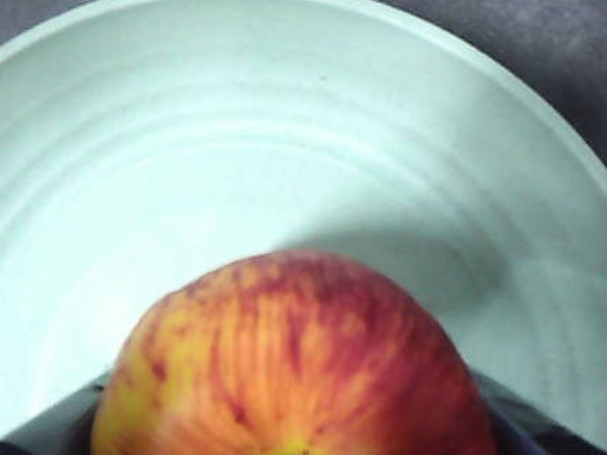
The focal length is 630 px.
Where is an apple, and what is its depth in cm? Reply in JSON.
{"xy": [290, 405], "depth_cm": 8.5}
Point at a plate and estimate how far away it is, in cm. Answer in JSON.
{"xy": [168, 132], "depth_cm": 15.4}
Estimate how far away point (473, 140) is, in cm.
13.7
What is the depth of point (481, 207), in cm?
14.8
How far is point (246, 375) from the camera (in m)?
0.09
